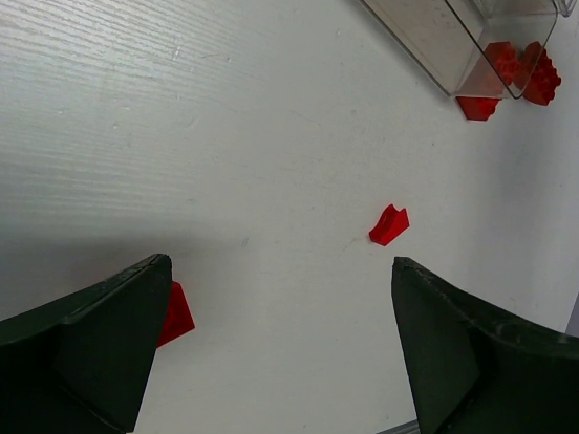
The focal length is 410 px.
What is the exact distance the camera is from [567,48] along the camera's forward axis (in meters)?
0.452

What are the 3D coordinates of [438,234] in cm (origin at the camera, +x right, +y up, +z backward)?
(14.6, -1.7, -39.9)

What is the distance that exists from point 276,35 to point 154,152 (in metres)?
0.103

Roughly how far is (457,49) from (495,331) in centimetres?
33.2

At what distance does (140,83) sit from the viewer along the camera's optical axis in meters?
0.215

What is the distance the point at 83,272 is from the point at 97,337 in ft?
0.470

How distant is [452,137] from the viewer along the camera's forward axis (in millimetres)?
374

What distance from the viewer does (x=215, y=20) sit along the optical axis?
0.750 ft

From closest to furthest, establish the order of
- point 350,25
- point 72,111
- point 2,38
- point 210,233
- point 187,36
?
point 2,38
point 72,111
point 187,36
point 210,233
point 350,25

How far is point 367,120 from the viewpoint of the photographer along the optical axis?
0.310 metres

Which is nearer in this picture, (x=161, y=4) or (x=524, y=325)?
(x=524, y=325)

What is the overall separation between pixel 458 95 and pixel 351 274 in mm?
179

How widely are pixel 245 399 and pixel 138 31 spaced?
259mm

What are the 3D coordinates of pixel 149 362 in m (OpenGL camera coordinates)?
(-0.044, -0.046, -0.130)

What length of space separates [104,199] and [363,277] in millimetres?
218

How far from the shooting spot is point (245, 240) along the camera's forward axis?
27.6 cm

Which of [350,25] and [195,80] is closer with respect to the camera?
[195,80]

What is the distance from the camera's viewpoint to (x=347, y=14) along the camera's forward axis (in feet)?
0.906

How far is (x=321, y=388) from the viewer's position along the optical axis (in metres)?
0.359

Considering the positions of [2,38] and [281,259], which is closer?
[2,38]

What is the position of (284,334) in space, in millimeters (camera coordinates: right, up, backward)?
(-3, -91, -318)

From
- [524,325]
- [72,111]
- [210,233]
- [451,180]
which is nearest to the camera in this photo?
[524,325]

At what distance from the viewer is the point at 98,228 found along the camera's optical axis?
22.1cm
